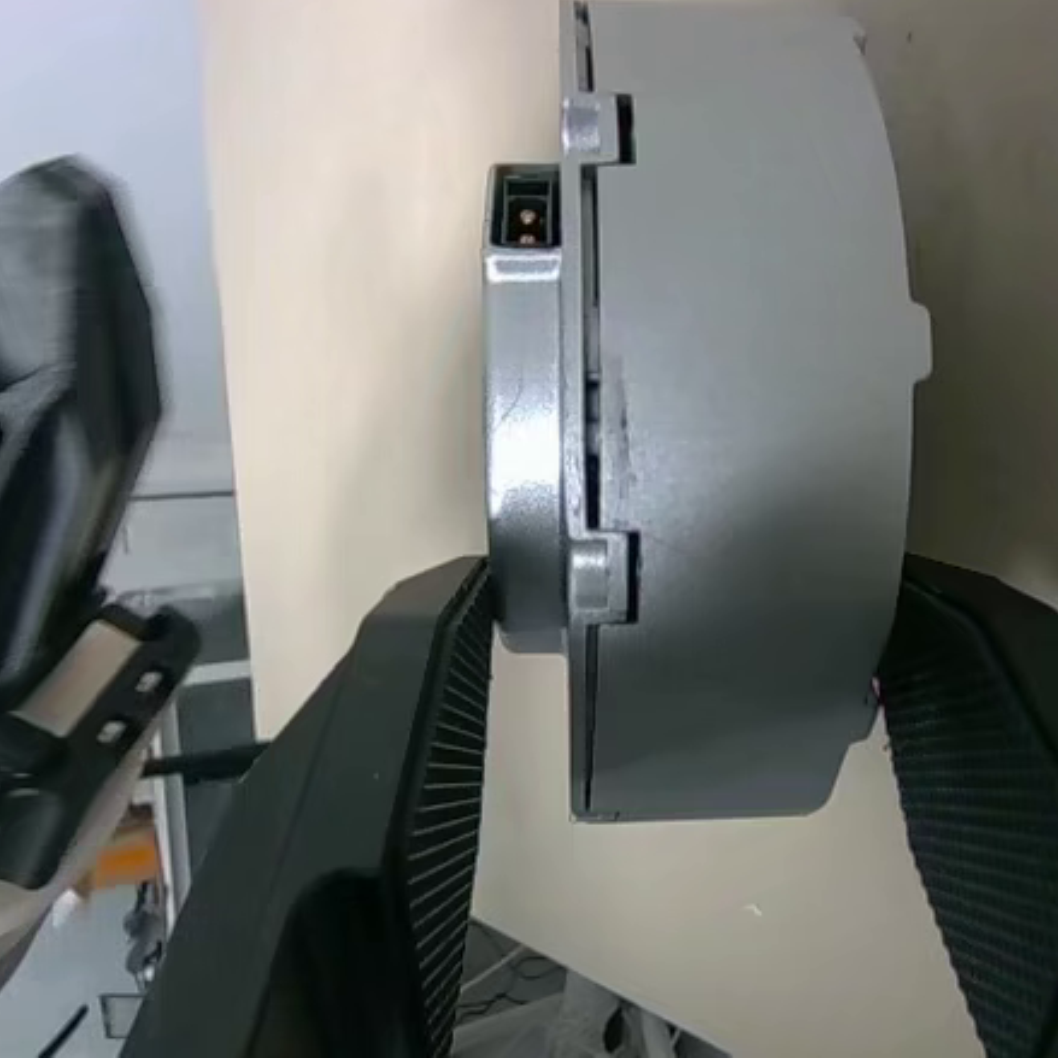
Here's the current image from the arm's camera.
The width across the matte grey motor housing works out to 4 cm.
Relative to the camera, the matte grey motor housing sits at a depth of 8 cm.
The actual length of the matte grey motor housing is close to 8 cm.
